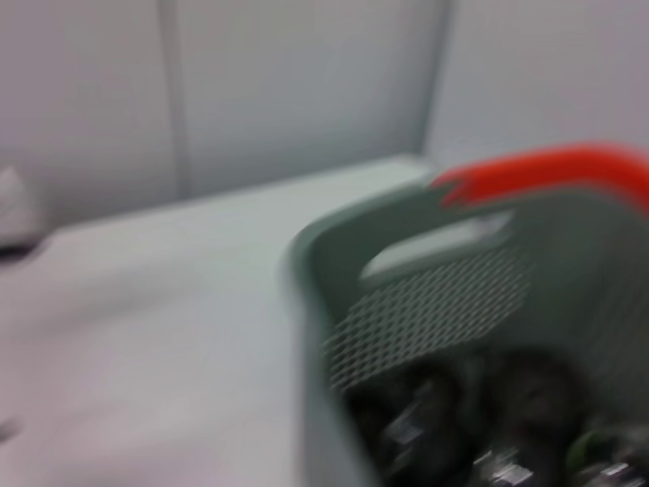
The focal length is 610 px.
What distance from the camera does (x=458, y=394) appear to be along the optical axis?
0.440m

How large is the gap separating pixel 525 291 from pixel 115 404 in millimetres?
323

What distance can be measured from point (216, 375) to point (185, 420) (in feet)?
0.142

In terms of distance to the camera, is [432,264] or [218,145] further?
[218,145]

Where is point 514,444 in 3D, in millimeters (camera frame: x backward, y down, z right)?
(-382, 122, 114)

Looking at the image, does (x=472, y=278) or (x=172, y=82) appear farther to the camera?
(x=172, y=82)

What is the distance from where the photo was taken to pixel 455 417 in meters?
0.398

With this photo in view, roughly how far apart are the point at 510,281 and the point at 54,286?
1.277ft

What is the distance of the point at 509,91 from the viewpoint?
0.580 meters

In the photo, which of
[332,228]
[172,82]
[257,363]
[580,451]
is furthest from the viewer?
[172,82]

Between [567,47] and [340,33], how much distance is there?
8.91 inches

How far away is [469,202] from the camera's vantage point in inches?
15.72

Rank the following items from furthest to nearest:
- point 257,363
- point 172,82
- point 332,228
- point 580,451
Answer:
1. point 172,82
2. point 257,363
3. point 580,451
4. point 332,228

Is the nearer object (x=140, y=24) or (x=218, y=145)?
(x=140, y=24)

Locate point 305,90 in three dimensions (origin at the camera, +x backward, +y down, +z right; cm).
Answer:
(-66.0, -16.8, -2.7)

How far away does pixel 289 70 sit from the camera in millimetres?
634

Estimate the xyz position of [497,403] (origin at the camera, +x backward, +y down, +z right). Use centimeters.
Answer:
(-41.6, 10.5, 11.2)

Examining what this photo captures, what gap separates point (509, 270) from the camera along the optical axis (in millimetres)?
456

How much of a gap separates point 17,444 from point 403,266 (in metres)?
0.301

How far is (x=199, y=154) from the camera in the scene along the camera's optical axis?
0.664m

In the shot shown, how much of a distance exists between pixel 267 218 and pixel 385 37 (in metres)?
0.227

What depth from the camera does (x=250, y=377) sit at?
49.1cm

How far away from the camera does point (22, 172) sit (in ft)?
1.981
